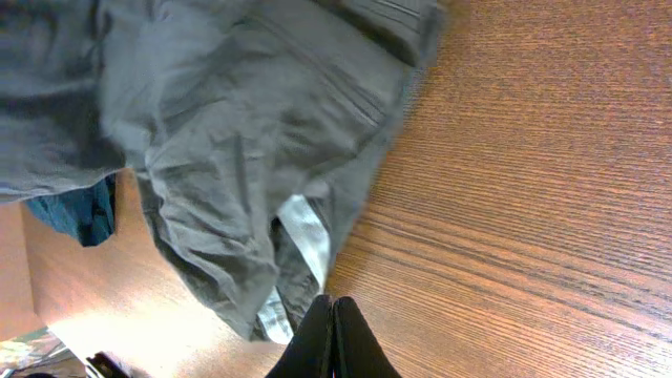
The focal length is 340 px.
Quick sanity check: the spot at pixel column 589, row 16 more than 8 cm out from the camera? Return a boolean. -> True
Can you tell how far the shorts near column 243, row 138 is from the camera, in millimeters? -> 280 mm
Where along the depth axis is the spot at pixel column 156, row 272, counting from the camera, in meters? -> 0.433 m
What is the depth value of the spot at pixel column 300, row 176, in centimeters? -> 25.9 cm
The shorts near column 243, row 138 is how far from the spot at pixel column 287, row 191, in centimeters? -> 6.0 cm
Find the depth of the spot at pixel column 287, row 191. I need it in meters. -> 0.266 m
